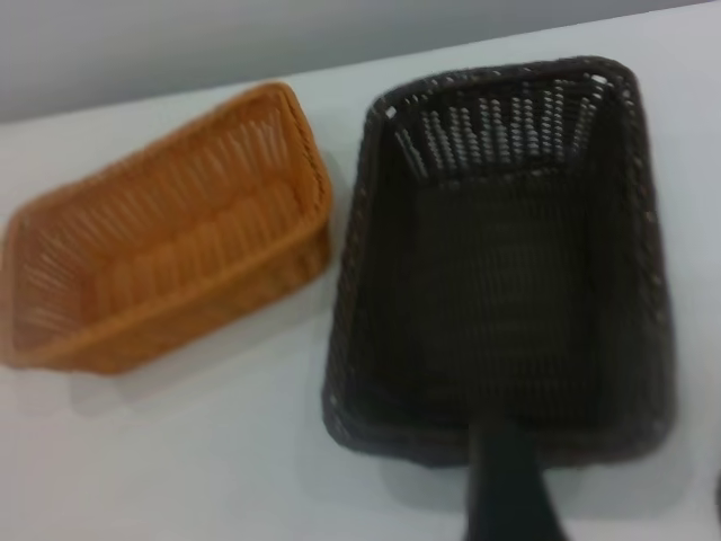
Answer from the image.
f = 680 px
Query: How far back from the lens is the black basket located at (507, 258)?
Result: It's about 54.2 cm away.
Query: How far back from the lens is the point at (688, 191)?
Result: It's about 53.2 cm away.
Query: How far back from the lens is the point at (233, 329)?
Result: It's about 59.7 cm away.
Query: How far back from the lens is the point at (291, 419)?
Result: It's about 53.3 cm away.
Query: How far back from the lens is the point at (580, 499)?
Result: It's about 43.7 cm away.
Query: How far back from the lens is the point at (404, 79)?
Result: It's about 70.6 cm away.
